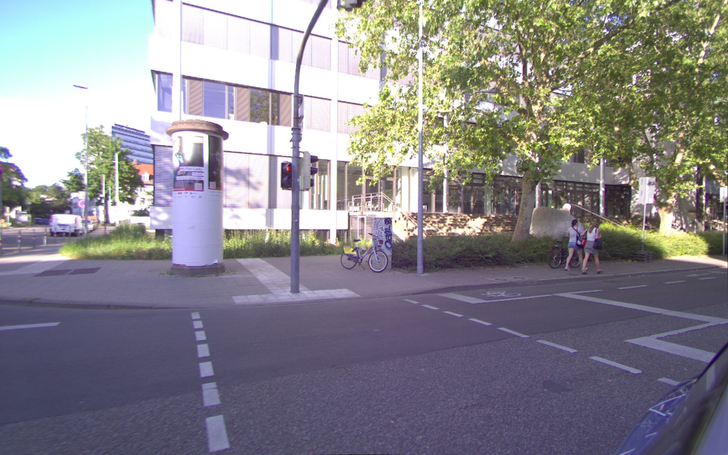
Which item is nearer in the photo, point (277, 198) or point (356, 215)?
point (277, 198)

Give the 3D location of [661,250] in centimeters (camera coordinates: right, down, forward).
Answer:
(1332, 114, 1660)

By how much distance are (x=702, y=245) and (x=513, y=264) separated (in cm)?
1257

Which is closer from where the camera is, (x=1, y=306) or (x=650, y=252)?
(x=1, y=306)

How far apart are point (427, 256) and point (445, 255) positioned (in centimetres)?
57

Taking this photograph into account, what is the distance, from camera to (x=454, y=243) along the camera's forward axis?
13.4 metres

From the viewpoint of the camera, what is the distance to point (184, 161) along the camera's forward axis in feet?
33.6

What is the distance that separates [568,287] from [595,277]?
2.94 m

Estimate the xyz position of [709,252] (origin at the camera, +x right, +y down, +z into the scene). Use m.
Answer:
(17.80, 1.42, 19.11)

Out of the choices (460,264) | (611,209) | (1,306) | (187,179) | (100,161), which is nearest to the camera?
(1,306)

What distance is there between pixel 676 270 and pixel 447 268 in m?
9.11

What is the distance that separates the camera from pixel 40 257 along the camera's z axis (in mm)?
14250

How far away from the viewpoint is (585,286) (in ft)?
33.1

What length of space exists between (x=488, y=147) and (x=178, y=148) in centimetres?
1069

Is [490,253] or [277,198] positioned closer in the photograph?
[490,253]

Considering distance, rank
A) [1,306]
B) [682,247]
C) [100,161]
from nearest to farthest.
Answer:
[1,306], [682,247], [100,161]

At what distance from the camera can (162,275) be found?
1015cm

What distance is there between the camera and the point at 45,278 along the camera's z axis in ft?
31.1

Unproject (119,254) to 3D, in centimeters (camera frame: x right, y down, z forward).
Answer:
(-883, 112, 1384)

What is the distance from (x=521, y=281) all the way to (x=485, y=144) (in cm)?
644

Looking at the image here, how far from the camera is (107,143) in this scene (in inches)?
2834

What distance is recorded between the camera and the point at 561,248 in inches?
516

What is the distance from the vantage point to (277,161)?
22413 millimetres
